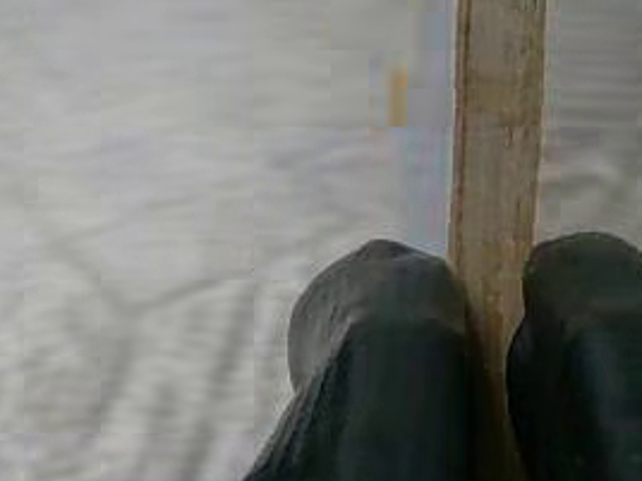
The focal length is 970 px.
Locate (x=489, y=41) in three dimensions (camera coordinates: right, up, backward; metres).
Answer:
(0.015, 0.018, -0.087)

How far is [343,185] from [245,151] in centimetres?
8.9

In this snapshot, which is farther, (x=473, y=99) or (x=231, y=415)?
(x=231, y=415)

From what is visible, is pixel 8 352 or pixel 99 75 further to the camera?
pixel 99 75

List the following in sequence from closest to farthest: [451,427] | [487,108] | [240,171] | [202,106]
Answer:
[451,427] → [487,108] → [240,171] → [202,106]

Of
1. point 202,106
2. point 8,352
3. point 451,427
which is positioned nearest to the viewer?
point 451,427

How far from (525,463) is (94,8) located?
3.122 feet

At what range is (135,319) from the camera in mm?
611

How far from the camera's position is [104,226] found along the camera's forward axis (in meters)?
0.689

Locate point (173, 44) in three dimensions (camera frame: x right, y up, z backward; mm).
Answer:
(-133, 180, -908)

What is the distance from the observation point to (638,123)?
0.792 meters

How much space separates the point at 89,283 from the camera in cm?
64.2

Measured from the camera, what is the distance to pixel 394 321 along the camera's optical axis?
0.250ft

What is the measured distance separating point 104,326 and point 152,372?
0.175 ft

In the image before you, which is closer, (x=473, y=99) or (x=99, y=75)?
(x=473, y=99)

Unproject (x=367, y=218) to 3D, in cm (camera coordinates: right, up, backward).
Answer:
(3.4, 1.5, -68.9)

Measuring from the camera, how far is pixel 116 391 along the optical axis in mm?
564

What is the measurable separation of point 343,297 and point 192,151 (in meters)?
0.688

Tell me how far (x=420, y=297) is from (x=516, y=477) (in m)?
0.021

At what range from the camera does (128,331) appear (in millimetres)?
604

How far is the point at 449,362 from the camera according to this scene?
7.2 centimetres

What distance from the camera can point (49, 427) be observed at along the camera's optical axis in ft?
1.786
